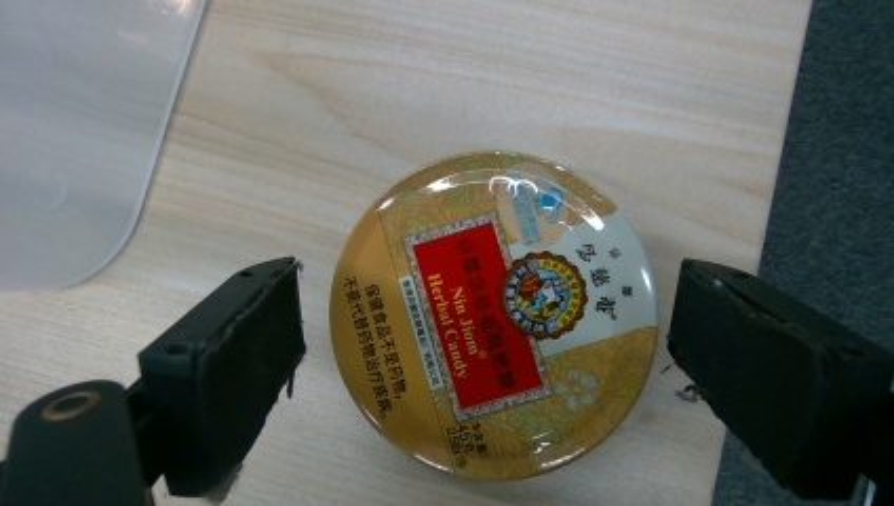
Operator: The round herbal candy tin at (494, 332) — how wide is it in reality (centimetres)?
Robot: My estimate is 6.3 centimetres.
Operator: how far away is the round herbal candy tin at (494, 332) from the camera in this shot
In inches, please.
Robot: Approximately 3.8 inches.
